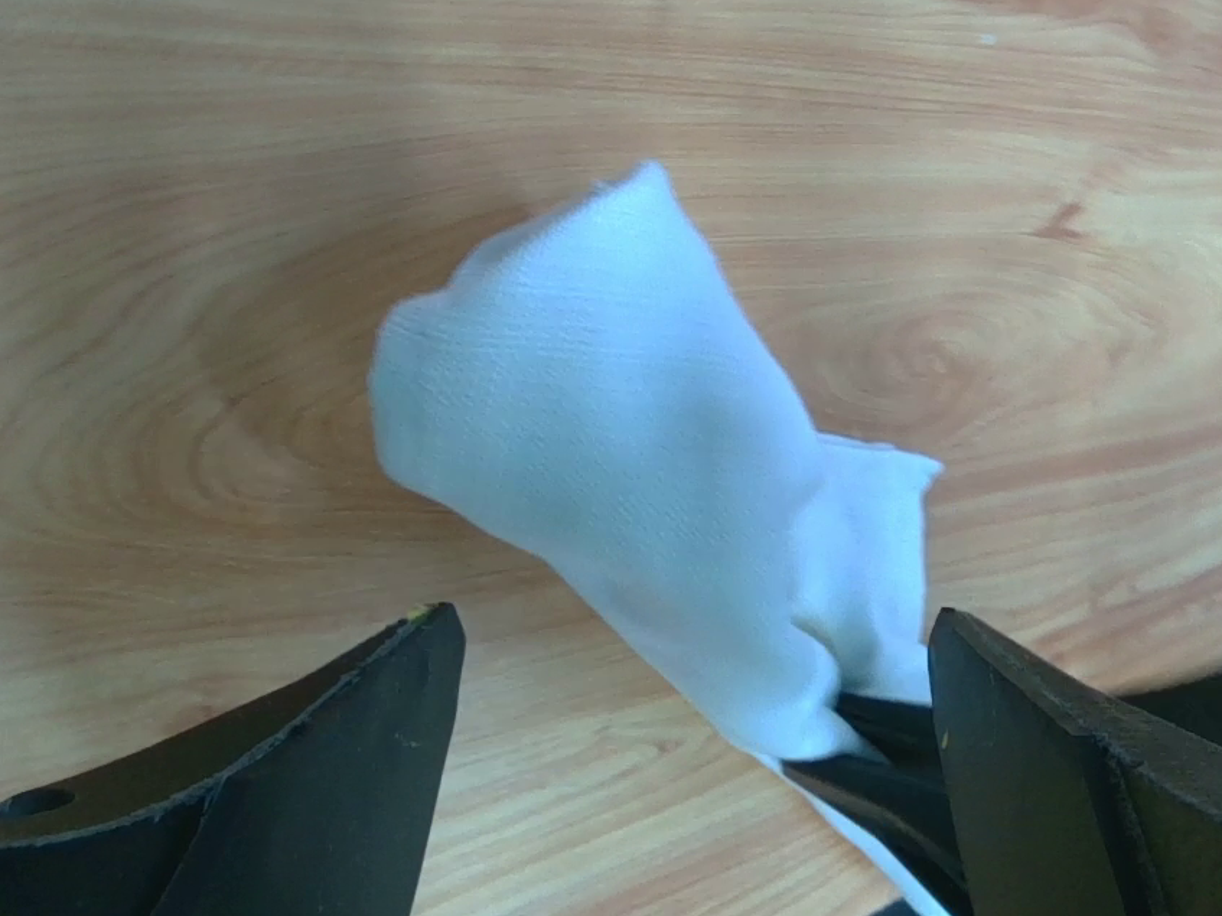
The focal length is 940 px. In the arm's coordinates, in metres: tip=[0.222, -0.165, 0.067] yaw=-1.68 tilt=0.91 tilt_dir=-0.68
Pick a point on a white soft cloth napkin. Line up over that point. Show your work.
White soft cloth napkin: pixel (735, 541)
Spot straight below the gripper: (607, 595)
Error right in the picture ≈ 0.023 m
Error up in the picture ≈ 0.010 m
Picture right, in the arm's axes = (cos(yaw), sin(yaw)) = (cos(-1.68), sin(-1.68)) = (-0.109, -0.994)
Picture up, in the arm's axes = (-sin(yaw), cos(yaw)) = (0.994, -0.109)
Move = error right × picture right + error up × picture up = 0.023 × (-0.109, -0.994) + 0.010 × (0.994, -0.109) = (0.007, -0.024) m
Target = tip + move = (0.222, -0.165) + (0.007, -0.024) = (0.229, -0.189) m
Distance to move = √(0.007² + (-0.024)²) = 0.025 m
Lined up to begin with (within 0.02 m)? 0.025 ≥ 0.02, so no
